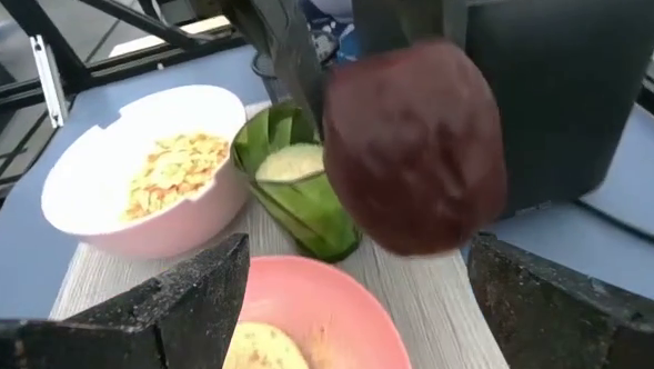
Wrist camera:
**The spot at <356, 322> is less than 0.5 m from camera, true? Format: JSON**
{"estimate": true}

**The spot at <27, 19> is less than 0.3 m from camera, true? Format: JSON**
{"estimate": false}

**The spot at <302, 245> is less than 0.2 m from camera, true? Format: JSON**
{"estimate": false}

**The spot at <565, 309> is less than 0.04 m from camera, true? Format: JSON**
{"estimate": false}

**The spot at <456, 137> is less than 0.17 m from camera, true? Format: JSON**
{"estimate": true}

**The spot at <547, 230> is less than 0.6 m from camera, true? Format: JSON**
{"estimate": true}

